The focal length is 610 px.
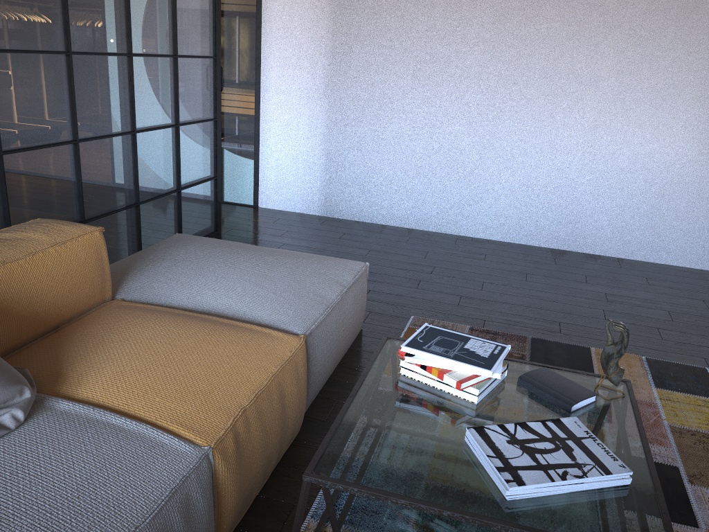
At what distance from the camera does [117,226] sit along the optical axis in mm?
3145

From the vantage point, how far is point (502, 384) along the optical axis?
176 cm

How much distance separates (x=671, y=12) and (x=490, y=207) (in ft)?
5.58

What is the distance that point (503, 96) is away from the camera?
173 inches

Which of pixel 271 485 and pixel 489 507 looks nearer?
pixel 489 507

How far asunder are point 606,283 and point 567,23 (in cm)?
176

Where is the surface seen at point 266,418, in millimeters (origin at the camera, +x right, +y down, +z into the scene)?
(-251, 421, 1745)

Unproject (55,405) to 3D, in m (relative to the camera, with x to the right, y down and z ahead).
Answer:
(-0.73, 0.33, 1.50)

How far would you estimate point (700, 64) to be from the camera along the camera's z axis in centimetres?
399

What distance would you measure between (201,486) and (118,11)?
7.87 feet

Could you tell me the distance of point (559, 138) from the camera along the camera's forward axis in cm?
436

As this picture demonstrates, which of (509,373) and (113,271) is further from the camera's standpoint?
(113,271)

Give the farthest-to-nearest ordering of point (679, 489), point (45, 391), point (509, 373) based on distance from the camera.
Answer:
point (679, 489)
point (509, 373)
point (45, 391)

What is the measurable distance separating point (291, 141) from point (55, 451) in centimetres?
387

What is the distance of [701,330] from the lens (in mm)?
3306

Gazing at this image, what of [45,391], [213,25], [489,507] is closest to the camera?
[489,507]

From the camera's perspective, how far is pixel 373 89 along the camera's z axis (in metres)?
4.62

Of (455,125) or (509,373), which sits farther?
(455,125)

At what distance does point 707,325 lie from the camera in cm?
337

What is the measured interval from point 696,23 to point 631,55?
405 millimetres

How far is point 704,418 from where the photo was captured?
2431 mm

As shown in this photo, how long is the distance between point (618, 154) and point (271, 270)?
291 centimetres

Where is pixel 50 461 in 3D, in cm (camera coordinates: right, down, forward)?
(-64, 40, 130)
